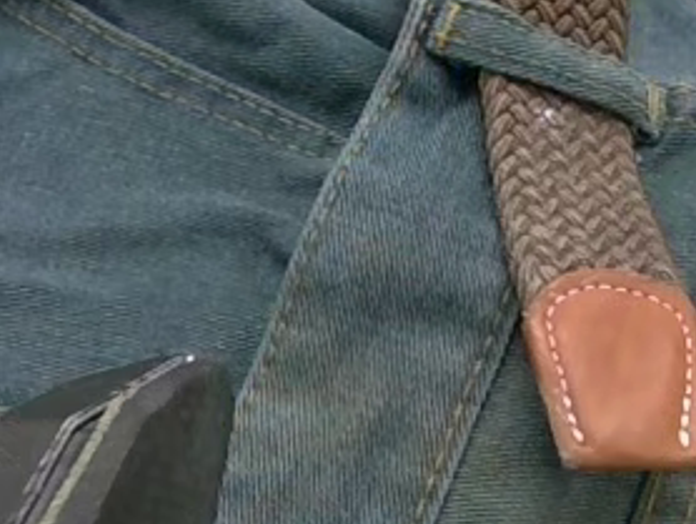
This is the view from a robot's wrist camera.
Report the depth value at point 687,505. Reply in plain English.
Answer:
Close to 174 millimeters.
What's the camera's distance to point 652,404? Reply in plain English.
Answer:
Its depth is about 166 millimeters.
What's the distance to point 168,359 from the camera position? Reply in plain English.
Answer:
The depth is 98 millimeters.
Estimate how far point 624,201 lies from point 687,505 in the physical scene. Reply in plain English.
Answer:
I get 60 millimeters.
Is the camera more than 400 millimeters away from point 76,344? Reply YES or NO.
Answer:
NO
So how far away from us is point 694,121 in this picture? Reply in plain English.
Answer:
Looks like 213 millimeters.
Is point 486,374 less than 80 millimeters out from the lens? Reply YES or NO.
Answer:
NO
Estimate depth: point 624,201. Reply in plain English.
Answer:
Around 191 millimeters.
